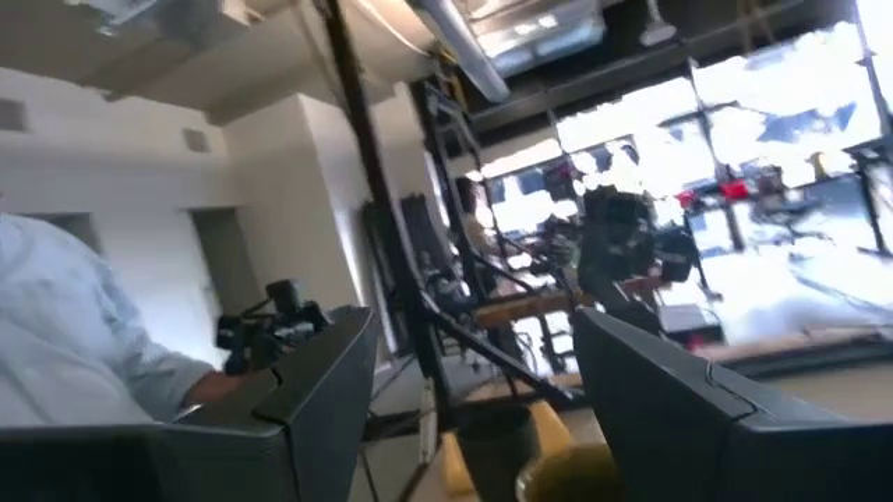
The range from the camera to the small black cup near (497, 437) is 40.4 centimetres.
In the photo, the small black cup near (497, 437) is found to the right of the gripper.
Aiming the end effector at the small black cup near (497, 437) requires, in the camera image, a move down.
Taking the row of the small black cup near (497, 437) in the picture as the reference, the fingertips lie above it.
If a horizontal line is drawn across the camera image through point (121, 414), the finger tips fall above it.
